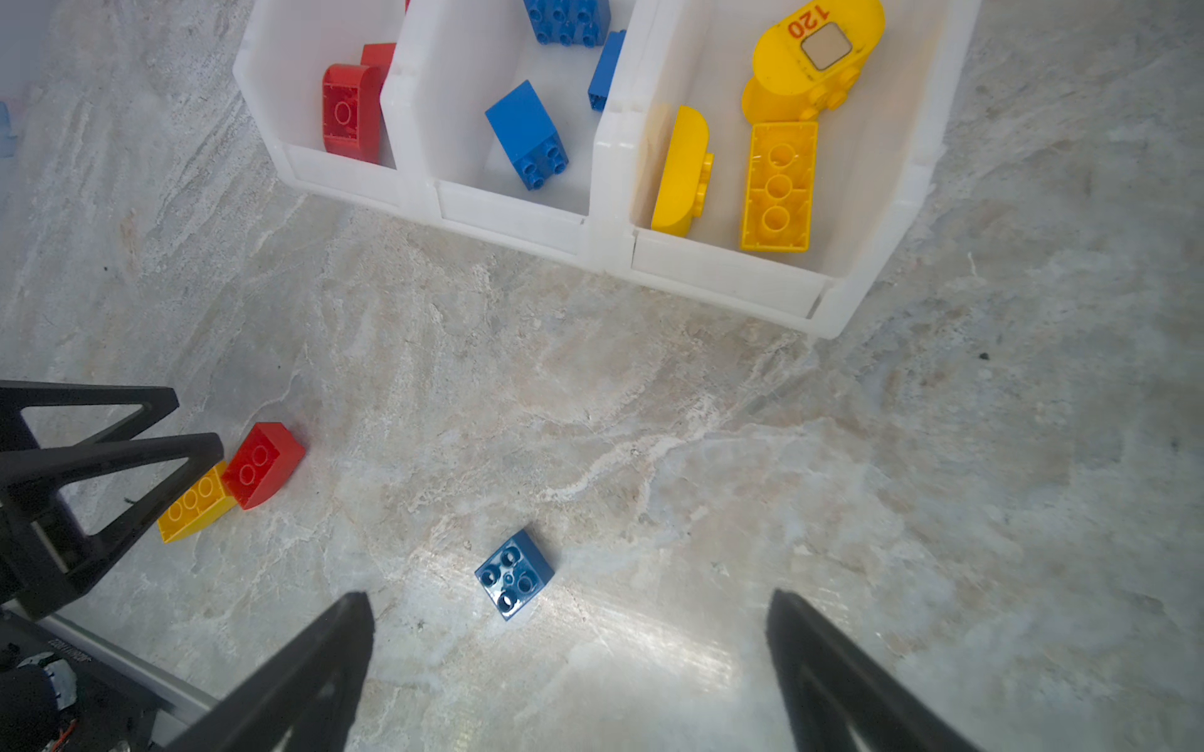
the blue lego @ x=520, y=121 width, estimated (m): 0.032
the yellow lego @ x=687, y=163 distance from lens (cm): 22.1
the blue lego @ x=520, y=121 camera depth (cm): 24.9
